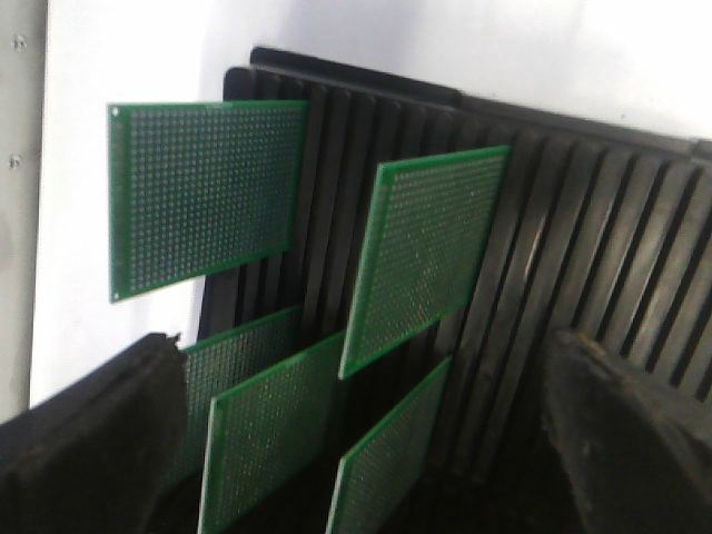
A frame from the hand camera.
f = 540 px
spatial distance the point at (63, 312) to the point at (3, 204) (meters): 0.064
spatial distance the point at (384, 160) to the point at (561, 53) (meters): 0.077
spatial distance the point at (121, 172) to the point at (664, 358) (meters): 0.184
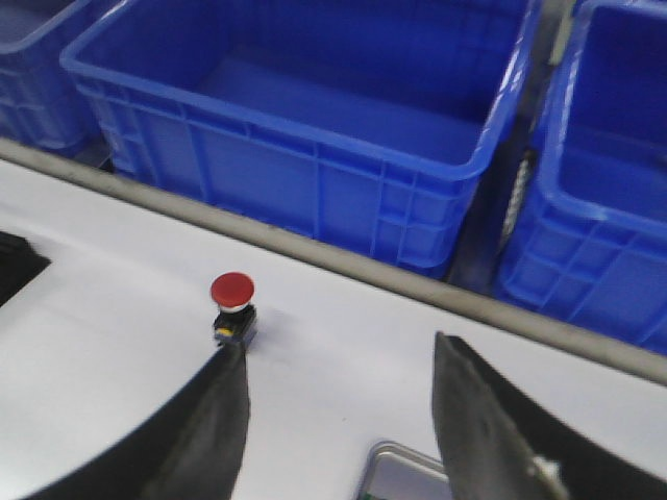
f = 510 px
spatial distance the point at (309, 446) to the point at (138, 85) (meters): 0.356
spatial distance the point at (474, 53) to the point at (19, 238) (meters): 0.558
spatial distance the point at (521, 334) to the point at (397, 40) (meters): 0.399
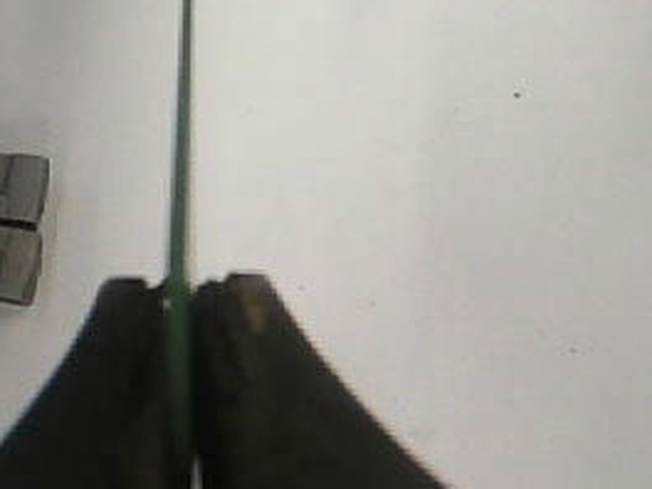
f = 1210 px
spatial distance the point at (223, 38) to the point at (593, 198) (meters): 0.113
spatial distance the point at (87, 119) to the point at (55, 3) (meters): 0.037
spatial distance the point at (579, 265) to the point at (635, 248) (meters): 0.017
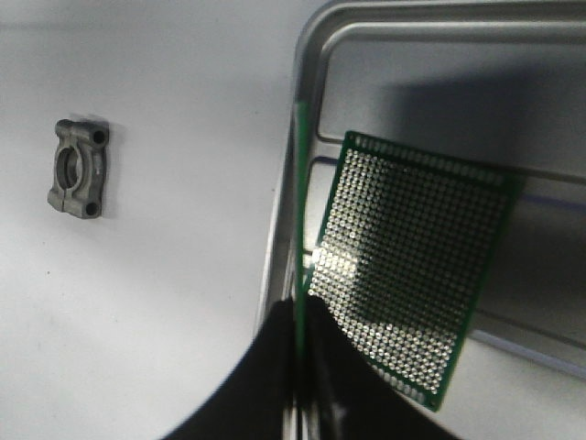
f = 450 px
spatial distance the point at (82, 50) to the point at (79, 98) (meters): 0.027
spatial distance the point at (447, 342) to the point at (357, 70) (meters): 0.096
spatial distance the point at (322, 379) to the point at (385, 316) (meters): 0.083
